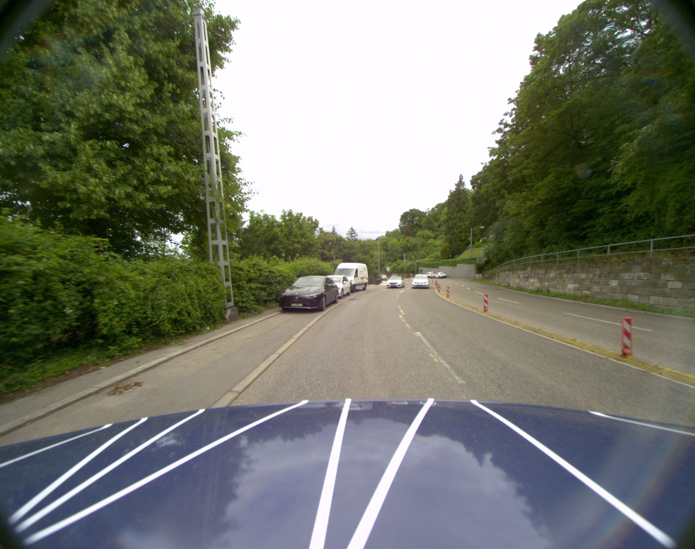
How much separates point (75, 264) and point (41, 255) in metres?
0.40

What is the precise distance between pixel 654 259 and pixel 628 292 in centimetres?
163

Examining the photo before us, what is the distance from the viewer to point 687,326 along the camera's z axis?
782cm

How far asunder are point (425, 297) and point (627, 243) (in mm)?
10372

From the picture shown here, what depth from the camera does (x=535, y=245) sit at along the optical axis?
72.5ft

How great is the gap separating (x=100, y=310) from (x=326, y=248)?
44.7 meters

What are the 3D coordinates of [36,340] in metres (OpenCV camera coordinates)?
(-4.36, 0.88, 3.41)

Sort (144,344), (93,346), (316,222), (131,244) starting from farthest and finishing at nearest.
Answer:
(316,222)
(131,244)
(144,344)
(93,346)

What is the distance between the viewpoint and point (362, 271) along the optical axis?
22.6 metres

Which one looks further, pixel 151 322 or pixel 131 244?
pixel 131 244

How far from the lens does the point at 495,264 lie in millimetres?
37453

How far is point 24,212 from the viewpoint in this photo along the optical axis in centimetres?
662

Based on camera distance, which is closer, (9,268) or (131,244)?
(9,268)

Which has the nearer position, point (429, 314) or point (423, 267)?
point (429, 314)

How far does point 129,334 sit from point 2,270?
2153 mm

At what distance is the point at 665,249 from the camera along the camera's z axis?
10775 mm

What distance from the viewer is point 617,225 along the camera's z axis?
1295 centimetres

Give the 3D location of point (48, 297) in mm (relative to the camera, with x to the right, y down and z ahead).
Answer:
(-4220, 285, 3429)

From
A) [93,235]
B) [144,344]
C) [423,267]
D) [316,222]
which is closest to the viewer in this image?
[144,344]

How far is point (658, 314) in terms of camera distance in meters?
9.16

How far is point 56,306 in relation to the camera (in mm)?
3470

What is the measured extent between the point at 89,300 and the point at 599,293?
1856cm

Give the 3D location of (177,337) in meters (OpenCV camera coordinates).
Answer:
(-4.11, 1.45, 5.86)
